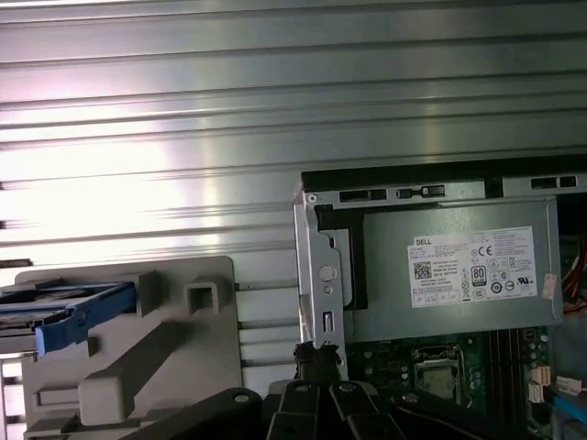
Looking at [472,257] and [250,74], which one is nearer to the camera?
[472,257]

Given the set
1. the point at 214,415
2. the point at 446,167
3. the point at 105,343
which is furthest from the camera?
the point at 105,343

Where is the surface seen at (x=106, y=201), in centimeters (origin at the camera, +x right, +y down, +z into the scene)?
(-18.8, -2.4, 36.4)

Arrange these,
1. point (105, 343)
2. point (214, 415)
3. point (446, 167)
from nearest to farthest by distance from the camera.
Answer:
point (214, 415), point (446, 167), point (105, 343)

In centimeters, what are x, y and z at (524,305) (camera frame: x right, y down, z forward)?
(13.9, 4.9, 21.6)

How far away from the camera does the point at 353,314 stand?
0.21 meters

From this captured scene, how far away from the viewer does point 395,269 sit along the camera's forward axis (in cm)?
21.3

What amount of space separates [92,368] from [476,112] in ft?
1.53

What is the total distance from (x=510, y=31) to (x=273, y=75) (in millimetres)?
249

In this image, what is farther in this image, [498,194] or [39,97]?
[39,97]

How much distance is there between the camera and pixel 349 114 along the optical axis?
0.37 metres

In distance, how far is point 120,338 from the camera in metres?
0.35

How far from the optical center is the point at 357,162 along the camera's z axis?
1.210ft

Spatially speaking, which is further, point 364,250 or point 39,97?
point 39,97

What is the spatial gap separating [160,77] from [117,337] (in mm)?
263

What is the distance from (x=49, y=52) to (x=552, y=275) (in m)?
0.47

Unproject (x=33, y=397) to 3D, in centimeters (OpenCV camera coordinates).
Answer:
(-25.0, 16.6, 34.5)

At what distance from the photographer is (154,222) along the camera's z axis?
365 millimetres

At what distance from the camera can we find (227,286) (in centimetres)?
36.1

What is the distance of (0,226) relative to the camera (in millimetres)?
362

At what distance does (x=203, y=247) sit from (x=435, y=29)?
0.33m

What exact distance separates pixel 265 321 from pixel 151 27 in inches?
12.58

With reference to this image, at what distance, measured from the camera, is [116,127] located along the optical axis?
0.36 metres
